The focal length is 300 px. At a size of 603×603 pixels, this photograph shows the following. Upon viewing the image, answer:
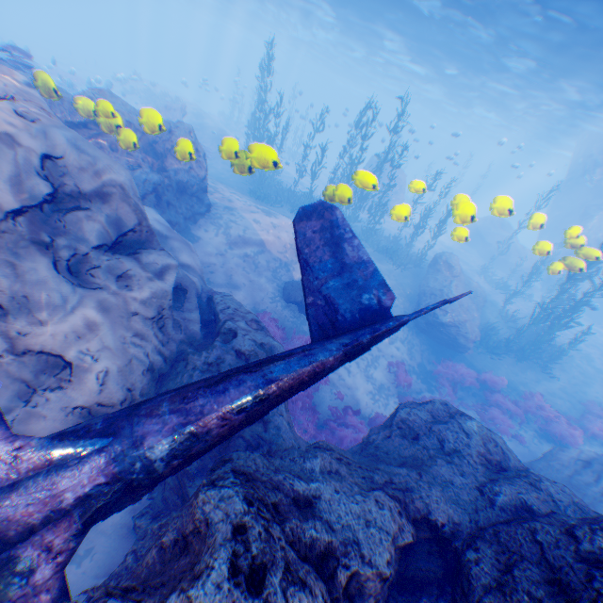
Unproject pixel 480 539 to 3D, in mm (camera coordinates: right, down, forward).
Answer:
(1969, 2623, 3324)

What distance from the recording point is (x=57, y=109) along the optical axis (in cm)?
889

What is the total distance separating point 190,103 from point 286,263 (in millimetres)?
26861

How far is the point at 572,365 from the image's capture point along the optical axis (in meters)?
17.3

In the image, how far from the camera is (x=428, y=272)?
18.8m

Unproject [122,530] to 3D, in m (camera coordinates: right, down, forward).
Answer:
(-2.99, 3.82, 5.02)

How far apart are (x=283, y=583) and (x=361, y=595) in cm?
104

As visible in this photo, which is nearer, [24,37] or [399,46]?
[399,46]

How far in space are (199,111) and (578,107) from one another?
30864 mm

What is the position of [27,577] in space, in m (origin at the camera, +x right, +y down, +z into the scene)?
(-2.61, 2.63, 2.88)

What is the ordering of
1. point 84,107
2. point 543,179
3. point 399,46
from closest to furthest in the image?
point 84,107
point 399,46
point 543,179

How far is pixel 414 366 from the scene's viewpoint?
1425 centimetres

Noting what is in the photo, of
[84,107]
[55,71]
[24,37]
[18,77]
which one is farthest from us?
[24,37]

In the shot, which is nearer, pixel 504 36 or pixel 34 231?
pixel 34 231

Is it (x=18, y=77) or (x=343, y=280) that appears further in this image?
(x=18, y=77)

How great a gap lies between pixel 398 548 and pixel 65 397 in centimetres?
499

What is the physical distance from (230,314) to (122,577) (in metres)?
4.34

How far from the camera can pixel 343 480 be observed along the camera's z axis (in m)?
3.84

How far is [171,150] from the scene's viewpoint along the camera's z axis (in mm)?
11141

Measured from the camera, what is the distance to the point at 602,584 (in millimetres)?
2350

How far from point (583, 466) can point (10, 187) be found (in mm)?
13955

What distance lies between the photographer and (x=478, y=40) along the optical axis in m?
18.5

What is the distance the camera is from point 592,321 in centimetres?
2502
